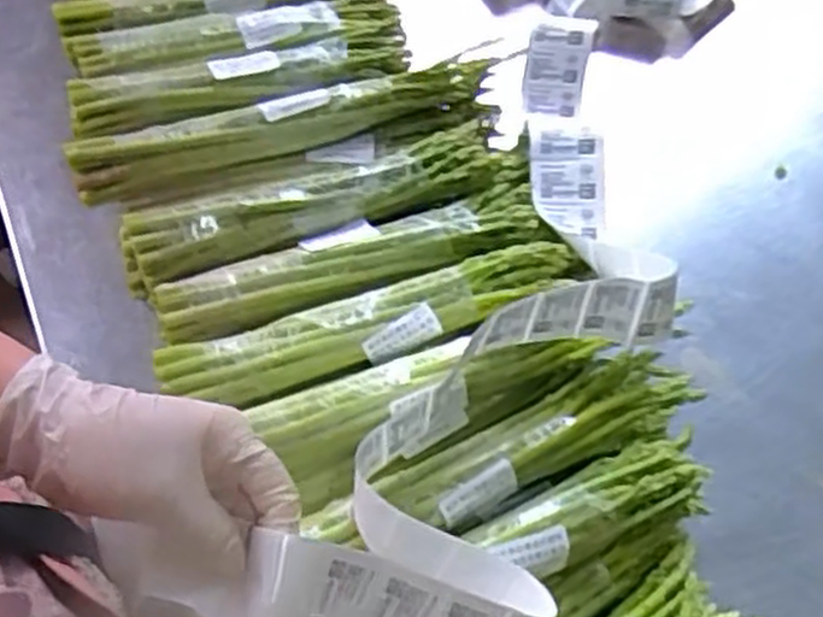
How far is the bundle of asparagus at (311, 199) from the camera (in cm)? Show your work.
Edges: (123, 259), (487, 145)
Real size ≈ 26.5 cm
Size in the image = √((487 - 123)² + (259 - 145)²) = 381 px
Focal length ≈ 920 px
Depth = focal length · real size / size in the image = 920 · 26.5 / 381 = 64.0 cm
